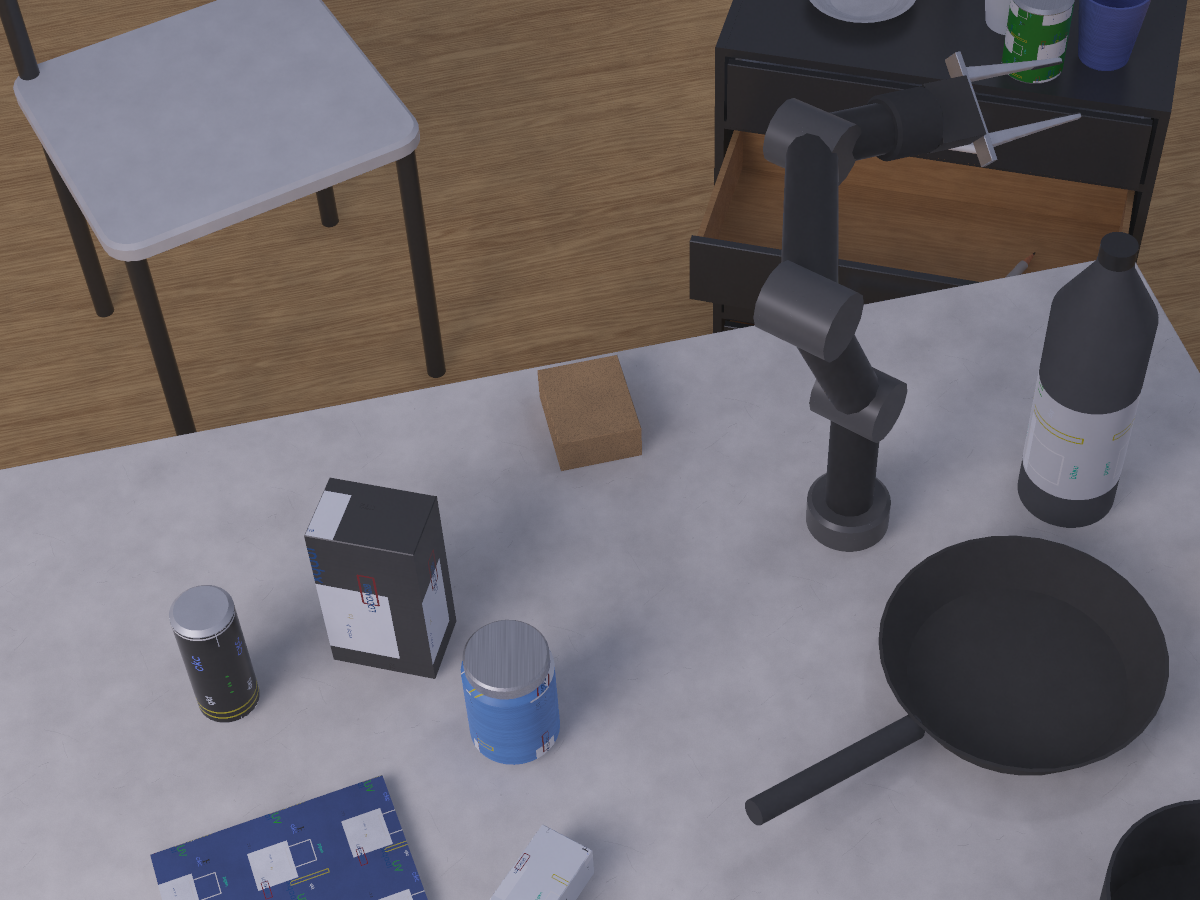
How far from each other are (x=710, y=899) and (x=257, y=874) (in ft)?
1.189

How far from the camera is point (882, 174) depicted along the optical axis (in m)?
2.645

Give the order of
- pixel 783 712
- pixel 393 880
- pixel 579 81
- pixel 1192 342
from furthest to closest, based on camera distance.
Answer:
1. pixel 579 81
2. pixel 1192 342
3. pixel 783 712
4. pixel 393 880

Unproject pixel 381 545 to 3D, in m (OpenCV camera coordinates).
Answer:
(-0.175, 0.077, 1.614)

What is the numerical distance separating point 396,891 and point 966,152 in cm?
131.5

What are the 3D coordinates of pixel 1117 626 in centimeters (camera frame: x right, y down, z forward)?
(44.5, 15.2, 173.1)

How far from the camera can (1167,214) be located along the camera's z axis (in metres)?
3.140

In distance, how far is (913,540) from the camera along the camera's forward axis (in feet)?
5.967

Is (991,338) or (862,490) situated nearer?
(862,490)

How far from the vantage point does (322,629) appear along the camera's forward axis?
1779 mm

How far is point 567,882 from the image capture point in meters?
1.566

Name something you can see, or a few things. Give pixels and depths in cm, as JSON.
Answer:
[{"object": "box", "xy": [589, 412], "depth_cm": 188.0}, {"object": "pan", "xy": [1006, 665], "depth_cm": 172.3}]

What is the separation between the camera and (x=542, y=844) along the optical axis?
1589mm

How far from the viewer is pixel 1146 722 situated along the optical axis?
1.633m

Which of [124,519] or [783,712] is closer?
[783,712]

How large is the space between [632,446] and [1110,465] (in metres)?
0.434

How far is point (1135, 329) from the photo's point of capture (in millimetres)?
1642

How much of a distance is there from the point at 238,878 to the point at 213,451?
1.536ft
